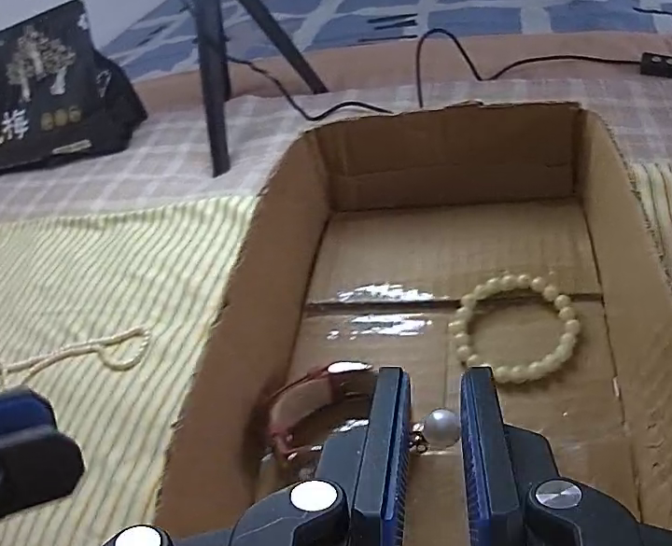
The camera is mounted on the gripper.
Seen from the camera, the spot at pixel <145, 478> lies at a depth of 0.254 m.
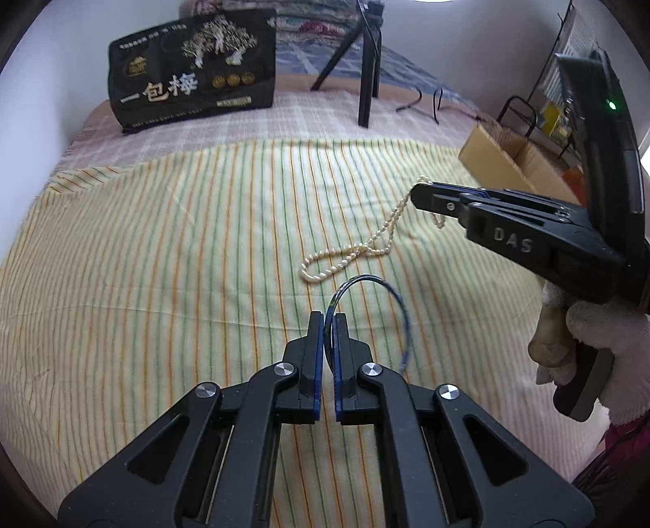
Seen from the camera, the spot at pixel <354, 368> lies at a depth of 0.081 m.
